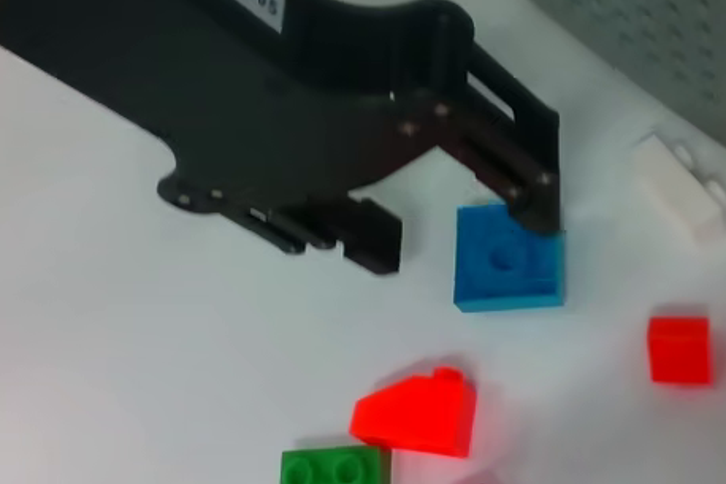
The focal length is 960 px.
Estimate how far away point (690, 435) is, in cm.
25.9
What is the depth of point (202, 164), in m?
0.228
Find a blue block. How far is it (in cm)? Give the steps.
Location: (508, 257)
Edge pixels: (455, 257), (563, 257)
Size in pixels = 563 − 455 = 108 px
Actual size ≈ 3.3 cm
Depth = focal length × actual size ÷ size in pixels = 960 × 3.3 ÷ 108 = 29.3 cm
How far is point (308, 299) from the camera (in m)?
0.317
